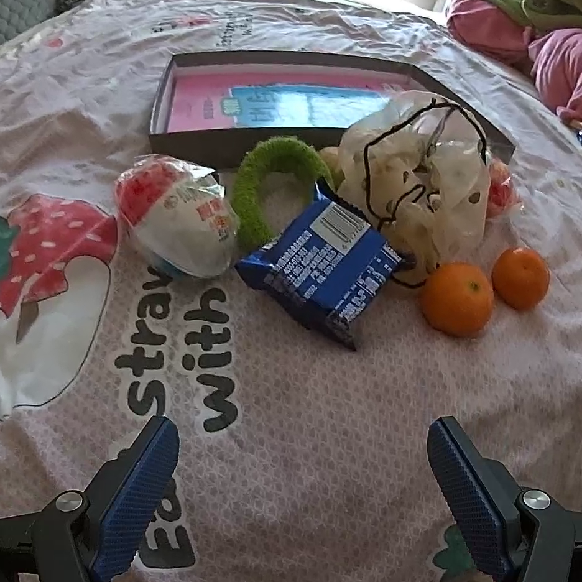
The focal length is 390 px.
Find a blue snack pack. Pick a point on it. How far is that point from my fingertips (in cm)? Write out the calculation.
Where the fingertips would meet: at (306, 420), depth ~ 13.1 cm
Blue snack pack: at (331, 262), depth ~ 17.5 cm
Forward = object depth - fingertip depth = 17.5 - 13.1 = 4.4 cm
Right of the fingertips ~ 1.2 cm
Down from the fingertips ~ -6.1 cm
Total distance = sqrt(forward**2 + right**2 + down**2) = sqrt(4.4**2 + 1.2**2 + (-6.1)**2) = 7.6 cm
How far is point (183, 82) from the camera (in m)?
0.35
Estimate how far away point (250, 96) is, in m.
0.34
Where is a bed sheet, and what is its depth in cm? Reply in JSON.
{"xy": [304, 508], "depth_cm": 13.8}
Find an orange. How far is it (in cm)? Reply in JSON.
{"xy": [456, 295], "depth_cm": 18.2}
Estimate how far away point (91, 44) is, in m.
0.41
